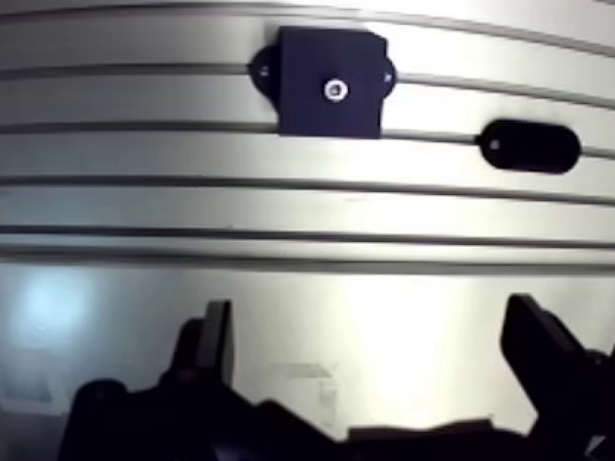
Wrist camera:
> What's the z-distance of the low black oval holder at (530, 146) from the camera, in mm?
464 millimeters
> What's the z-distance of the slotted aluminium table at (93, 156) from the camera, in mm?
466 millimeters
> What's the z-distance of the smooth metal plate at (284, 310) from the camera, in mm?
538 millimeters
